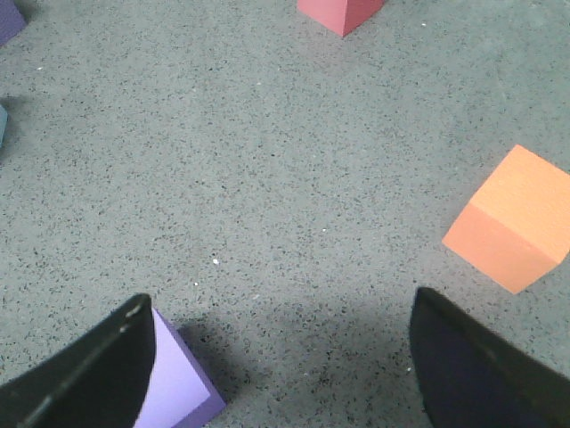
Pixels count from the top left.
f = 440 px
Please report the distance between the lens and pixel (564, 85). about 15.7 inches
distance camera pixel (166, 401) about 8.7 inches
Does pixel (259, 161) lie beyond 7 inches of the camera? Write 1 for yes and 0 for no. 1
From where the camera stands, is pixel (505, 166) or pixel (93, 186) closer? pixel (505, 166)
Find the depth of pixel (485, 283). about 12.2 inches
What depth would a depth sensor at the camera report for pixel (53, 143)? about 14.7 inches
